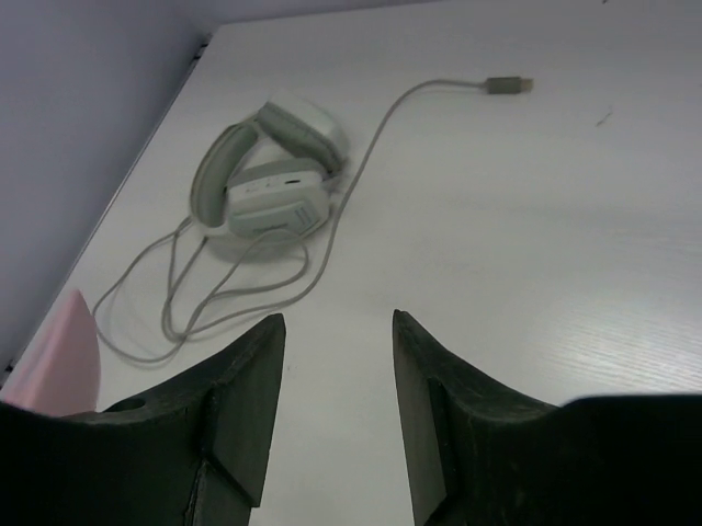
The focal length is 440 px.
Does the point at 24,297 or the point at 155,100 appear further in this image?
the point at 155,100

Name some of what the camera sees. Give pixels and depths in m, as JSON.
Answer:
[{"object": "white-grey headphones", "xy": [270, 181], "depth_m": 0.420}]

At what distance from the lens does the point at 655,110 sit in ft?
1.273

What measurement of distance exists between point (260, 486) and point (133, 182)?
2.209ft

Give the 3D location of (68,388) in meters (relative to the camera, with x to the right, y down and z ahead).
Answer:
(-0.091, 0.039, 0.137)

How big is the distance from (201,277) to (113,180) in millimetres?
349

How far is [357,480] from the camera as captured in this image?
1.178ft

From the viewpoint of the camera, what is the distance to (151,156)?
0.683m

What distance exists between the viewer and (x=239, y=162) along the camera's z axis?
1.870 ft

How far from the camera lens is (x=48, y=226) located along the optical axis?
2.191 ft

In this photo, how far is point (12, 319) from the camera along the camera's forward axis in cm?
64.8

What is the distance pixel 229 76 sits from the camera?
0.691 meters

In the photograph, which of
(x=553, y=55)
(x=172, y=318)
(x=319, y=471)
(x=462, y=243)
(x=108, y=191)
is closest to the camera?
(x=319, y=471)

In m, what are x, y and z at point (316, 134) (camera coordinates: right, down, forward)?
(-0.037, -0.135, 0.442)

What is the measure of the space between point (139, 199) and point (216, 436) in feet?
2.149

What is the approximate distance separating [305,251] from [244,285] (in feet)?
0.284

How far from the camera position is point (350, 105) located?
0.550 meters

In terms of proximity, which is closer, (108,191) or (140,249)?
(140,249)
